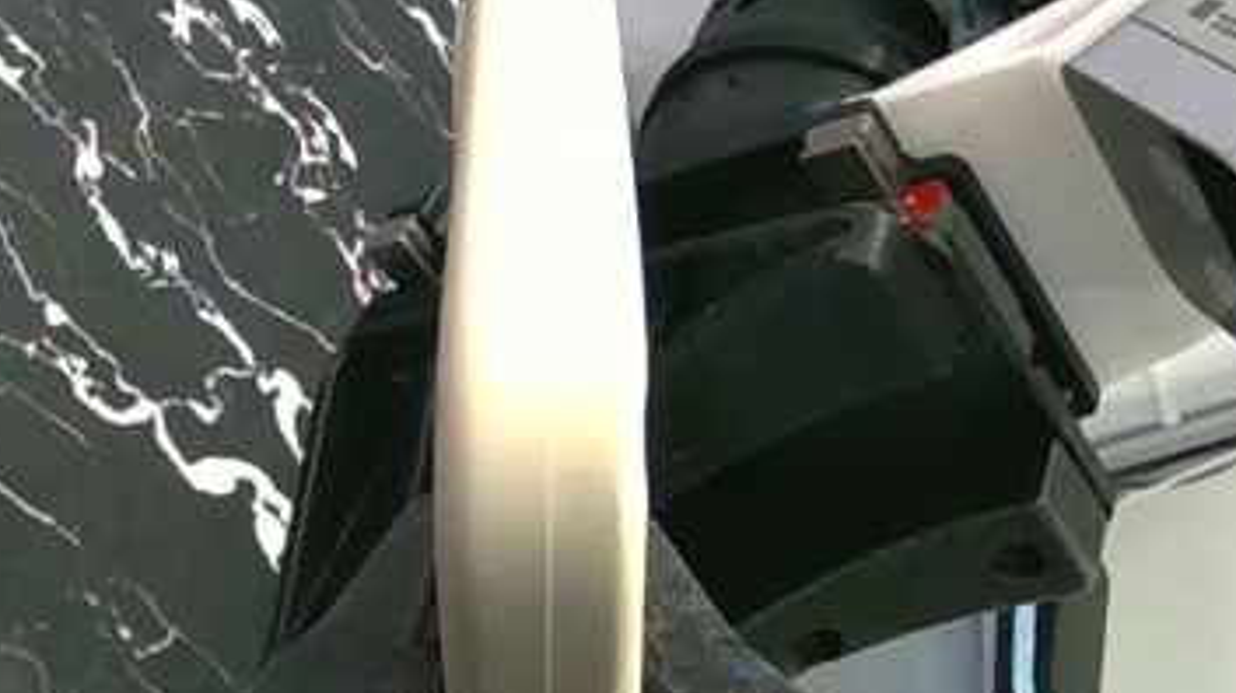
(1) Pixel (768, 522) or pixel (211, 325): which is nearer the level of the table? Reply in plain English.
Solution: Pixel (211, 325) is lower.
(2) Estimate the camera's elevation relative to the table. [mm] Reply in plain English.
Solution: It's 334mm up.
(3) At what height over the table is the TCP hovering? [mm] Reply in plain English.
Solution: The drop is 251mm.
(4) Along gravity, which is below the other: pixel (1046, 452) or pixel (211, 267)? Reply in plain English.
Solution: It's pixel (211, 267).
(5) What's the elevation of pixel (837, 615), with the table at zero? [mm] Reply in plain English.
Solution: Its height is 243mm.
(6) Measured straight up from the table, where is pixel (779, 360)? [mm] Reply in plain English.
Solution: Its height is 258mm.
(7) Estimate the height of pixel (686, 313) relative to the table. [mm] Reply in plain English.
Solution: Its height is 248mm.
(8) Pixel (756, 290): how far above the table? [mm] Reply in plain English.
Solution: Its height is 259mm.
